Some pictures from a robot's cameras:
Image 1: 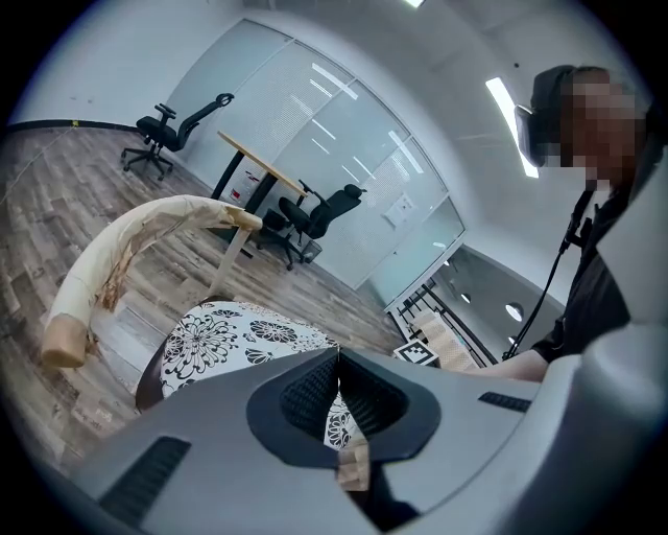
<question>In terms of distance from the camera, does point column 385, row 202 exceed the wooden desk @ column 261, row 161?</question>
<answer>yes</answer>
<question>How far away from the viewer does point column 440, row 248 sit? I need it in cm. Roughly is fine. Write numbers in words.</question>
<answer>two hundred seventy centimetres</answer>
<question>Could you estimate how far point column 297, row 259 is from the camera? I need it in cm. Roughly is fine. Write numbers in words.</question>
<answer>two hundred eight centimetres</answer>
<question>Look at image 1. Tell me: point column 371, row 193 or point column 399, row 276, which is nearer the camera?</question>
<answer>point column 371, row 193</answer>
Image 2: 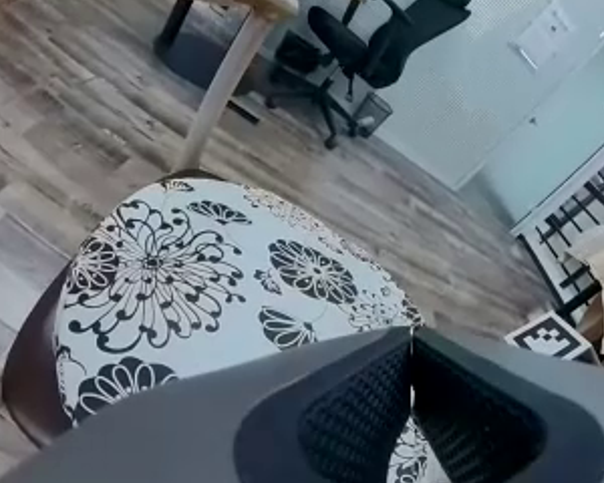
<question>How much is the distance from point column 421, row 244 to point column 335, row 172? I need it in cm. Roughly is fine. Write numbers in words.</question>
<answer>sixty centimetres</answer>
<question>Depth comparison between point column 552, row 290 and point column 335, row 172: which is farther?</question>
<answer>point column 552, row 290</answer>
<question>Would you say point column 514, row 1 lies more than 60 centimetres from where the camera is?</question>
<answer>yes</answer>
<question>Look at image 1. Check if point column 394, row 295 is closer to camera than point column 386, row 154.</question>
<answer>no</answer>
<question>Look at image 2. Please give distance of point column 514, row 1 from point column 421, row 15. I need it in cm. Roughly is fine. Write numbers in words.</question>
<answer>seventy-eight centimetres</answer>
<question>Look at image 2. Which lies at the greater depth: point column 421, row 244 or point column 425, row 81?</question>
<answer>point column 425, row 81</answer>
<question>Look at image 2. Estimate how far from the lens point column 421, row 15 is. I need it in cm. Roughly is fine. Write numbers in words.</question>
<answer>one hundred thirty-eight centimetres</answer>
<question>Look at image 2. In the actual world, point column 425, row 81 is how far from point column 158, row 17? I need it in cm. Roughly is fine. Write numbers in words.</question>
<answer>one hundred eighty centimetres</answer>
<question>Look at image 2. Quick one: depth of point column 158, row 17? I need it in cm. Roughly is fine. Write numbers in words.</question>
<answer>one hundred fifty centimetres</answer>
